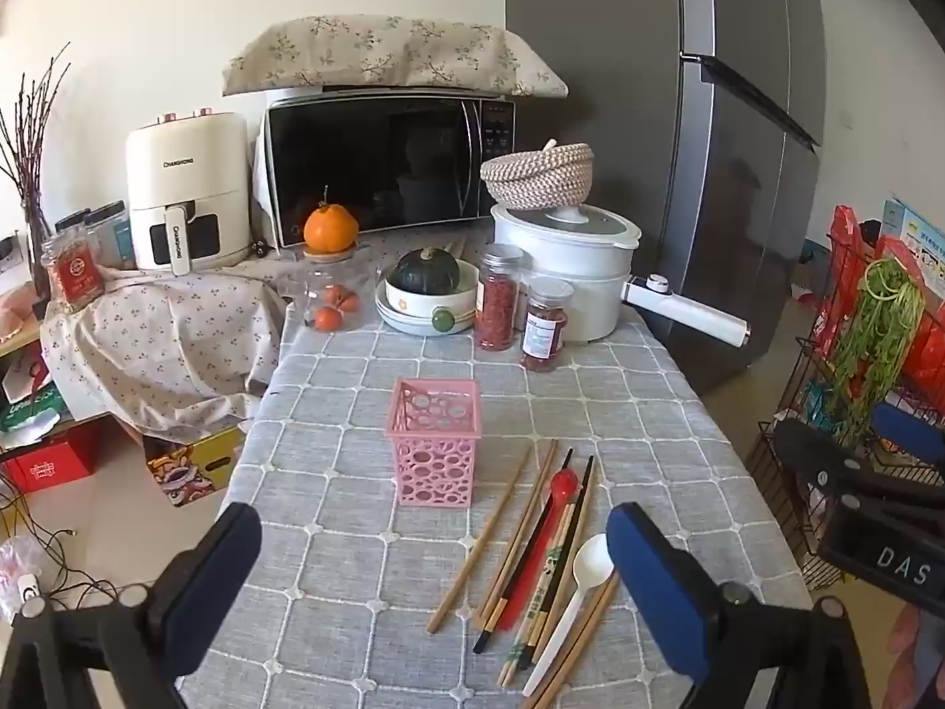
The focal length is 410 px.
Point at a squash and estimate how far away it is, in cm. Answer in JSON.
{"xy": [425, 270], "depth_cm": 59.2}
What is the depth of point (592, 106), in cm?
65.0
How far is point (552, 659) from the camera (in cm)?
24.7
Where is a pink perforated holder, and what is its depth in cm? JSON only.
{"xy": [429, 469], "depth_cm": 35.1}
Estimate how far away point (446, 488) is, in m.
0.368
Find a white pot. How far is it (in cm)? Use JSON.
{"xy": [585, 246], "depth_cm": 49.4}
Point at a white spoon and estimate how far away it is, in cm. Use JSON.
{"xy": [592, 566], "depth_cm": 31.3}
